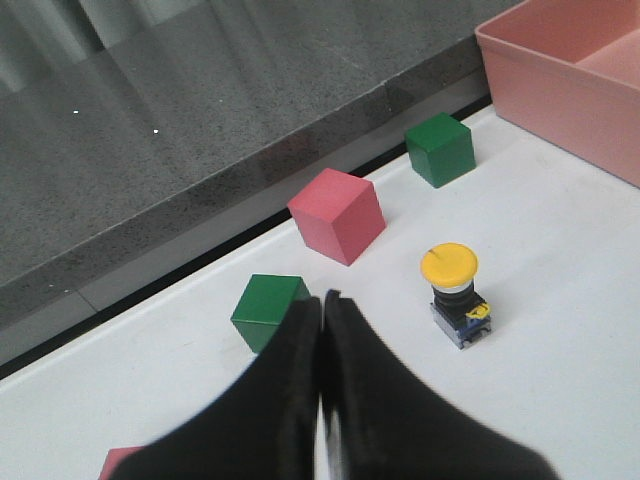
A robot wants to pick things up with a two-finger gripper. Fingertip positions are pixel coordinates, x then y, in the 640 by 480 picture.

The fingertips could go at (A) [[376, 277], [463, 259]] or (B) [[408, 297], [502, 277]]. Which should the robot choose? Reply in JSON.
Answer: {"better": "B", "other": "slips"}

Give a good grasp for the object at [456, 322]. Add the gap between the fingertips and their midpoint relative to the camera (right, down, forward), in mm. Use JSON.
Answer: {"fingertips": [[414, 298], [498, 283]], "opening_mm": 59, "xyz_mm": [97, 53, 354]}

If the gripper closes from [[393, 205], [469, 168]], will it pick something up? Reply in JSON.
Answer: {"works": false, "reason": "slips"}

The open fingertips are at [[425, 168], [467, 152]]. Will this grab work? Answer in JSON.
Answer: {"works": false, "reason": "too_narrow"}

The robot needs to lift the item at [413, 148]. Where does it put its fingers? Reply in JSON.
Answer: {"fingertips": [[411, 174], [481, 146]]}

